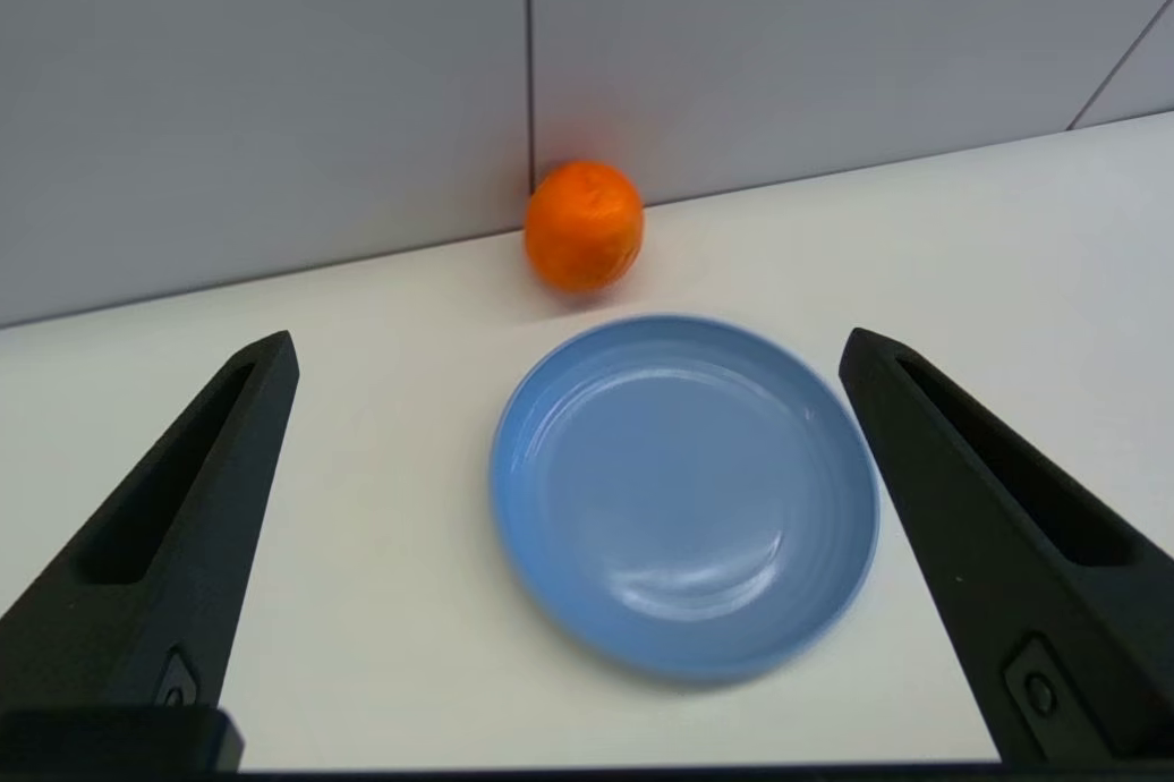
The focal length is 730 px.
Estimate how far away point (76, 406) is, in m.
0.444
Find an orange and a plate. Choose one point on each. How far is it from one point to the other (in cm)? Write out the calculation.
Orange: pixel (585, 226), depth: about 42.2 cm
Plate: pixel (683, 492), depth: about 40.0 cm
Difference in the image plane: about 15.9 cm
Depth difference = 42.2 - 40.0 = 2.2 cm
Total distance = sqrt(difference in the image plane^2 + depth difference^2) = sqrt(15.9^2 + 2.2^2) = 16.1 cm
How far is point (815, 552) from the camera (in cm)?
37.6
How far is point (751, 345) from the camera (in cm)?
42.5
